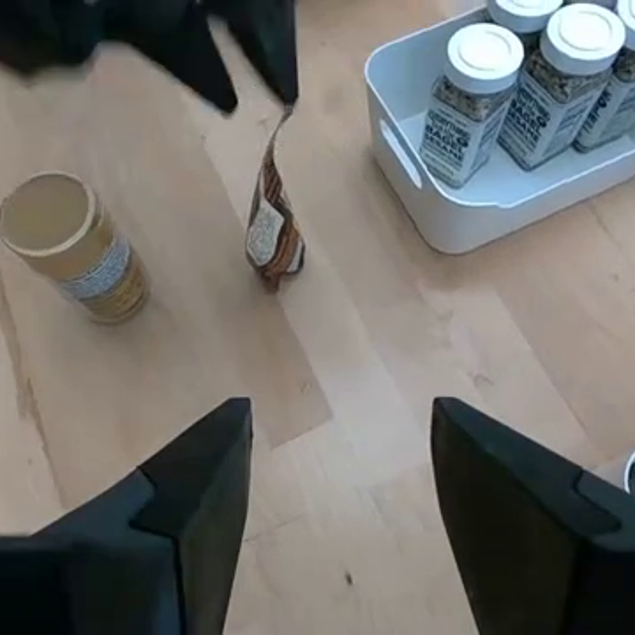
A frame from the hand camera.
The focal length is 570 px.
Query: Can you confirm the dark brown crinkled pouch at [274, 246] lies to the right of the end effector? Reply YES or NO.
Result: NO
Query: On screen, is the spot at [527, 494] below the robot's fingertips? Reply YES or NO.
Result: YES.
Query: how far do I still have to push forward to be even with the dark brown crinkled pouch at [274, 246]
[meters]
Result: In the gripper's forward direction, the gap from the tips to the dark brown crinkled pouch at [274, 246] measures 0.261 meters.
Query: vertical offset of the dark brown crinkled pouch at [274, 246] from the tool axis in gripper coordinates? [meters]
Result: For the arm to point straight at the dark brown crinkled pouch at [274, 246], its up/down shift in the gripper's frame is 0.028 meters down.
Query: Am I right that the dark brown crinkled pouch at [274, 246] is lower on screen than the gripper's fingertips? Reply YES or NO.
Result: NO.
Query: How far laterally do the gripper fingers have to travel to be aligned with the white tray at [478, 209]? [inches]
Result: The left/right displacement of the white tray at [478, 209] relative to the tool tip is 4.1 inches right.
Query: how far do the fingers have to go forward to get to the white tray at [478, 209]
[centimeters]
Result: The along-axis distance from the fingertips to the white tray at [478, 209] works out to 24.8 centimeters.
